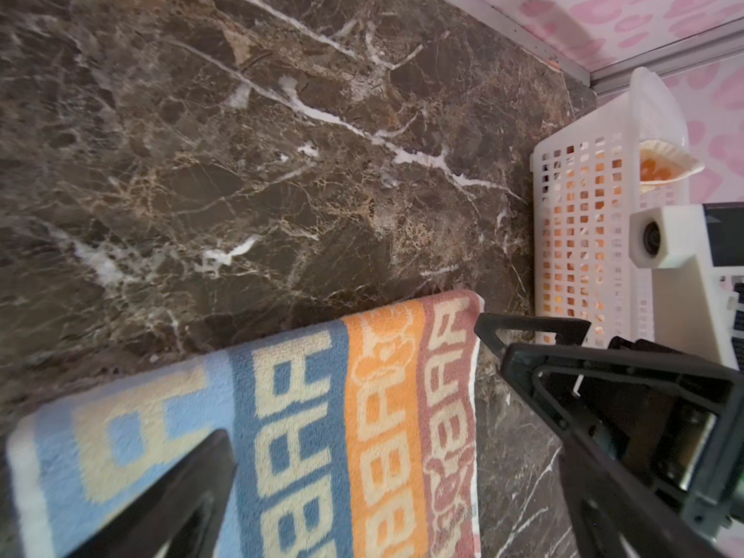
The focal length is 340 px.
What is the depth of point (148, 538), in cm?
6.4
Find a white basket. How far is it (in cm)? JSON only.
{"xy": [584, 164], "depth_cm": 31.4}
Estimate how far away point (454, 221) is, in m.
0.284
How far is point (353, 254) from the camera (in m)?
0.217
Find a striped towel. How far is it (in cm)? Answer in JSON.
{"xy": [340, 402], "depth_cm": 20.0}
